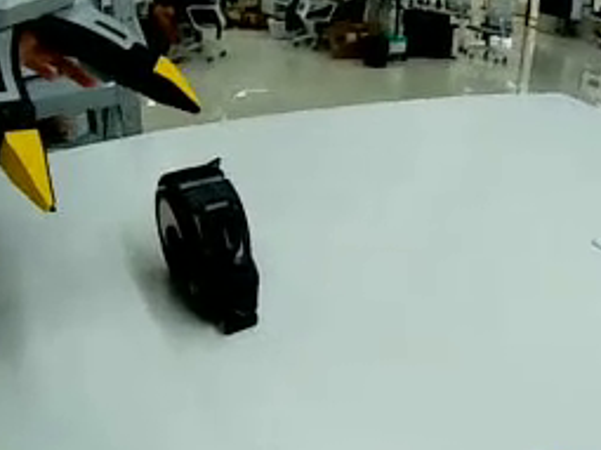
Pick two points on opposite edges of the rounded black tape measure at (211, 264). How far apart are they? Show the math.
True size ~ 10.9 cm
Opposite edges: (188, 169), (229, 334)
Apparent size = sqrt((229 - 188)**2 + (334 - 169)**2) = 170 px
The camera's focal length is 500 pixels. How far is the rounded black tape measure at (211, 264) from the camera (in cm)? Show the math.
Depth = focal length * true size / apparent size = 500 * 10.9 / 170 = 32.1 cm
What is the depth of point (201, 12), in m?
4.504
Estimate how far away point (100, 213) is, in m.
0.450
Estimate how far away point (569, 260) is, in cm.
39.6
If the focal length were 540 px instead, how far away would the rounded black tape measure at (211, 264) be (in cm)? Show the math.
Depth = focal length * true size / apparent size = 540 * 10.9 / 170 = 34.6 cm
